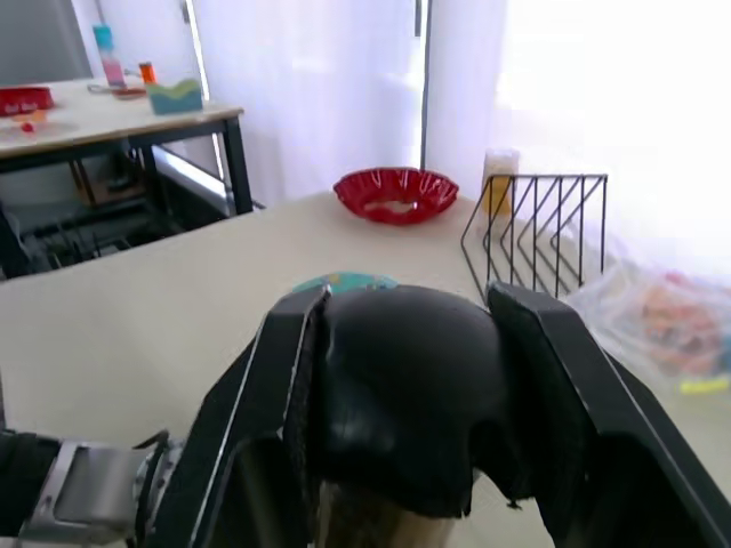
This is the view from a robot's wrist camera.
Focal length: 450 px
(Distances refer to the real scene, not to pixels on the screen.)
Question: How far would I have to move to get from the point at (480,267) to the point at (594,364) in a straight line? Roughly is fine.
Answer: around 647 millimetres

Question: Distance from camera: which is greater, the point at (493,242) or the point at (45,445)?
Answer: the point at (493,242)

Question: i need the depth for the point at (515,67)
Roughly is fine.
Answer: around 869 millimetres

